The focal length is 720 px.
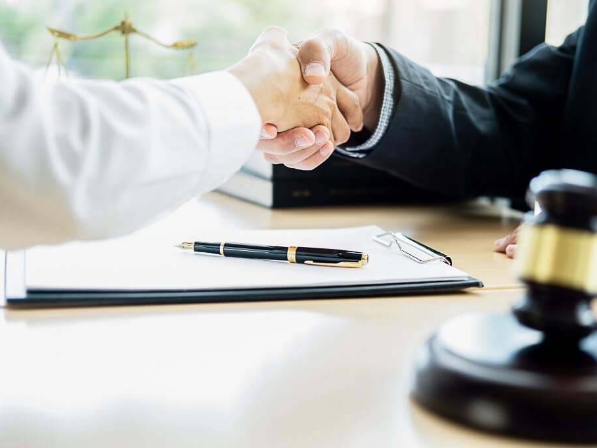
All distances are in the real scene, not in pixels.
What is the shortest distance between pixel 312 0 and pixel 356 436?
14.1 ft

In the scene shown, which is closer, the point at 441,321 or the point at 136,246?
the point at 441,321

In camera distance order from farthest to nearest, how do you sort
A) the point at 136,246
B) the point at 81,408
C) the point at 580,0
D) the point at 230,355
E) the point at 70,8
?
the point at 70,8 → the point at 580,0 → the point at 136,246 → the point at 230,355 → the point at 81,408

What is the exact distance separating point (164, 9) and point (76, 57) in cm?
96

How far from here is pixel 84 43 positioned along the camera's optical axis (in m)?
3.20

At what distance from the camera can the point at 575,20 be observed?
209 centimetres

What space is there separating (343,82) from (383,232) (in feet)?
1.07

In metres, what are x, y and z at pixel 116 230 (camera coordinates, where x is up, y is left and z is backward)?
(-0.01, 0.15, -0.59)

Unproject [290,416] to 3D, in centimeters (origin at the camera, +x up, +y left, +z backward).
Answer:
(-12, 0, -44)

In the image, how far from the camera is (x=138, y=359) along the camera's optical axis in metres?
0.54

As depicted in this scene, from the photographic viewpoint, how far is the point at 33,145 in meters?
0.52

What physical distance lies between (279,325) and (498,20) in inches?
52.8

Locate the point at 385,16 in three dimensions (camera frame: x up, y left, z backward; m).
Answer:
(1.30, -0.54, -4.49)

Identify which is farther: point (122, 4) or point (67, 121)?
point (122, 4)

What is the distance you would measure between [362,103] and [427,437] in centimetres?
82

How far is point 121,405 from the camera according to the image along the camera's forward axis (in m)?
0.46

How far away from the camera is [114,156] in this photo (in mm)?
558

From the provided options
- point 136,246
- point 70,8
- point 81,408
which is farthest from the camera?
point 70,8

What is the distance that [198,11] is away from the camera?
4193 millimetres

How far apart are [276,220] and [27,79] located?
642mm

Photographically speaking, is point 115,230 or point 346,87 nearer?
point 115,230

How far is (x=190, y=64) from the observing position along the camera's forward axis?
5.12 feet

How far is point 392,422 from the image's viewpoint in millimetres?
428
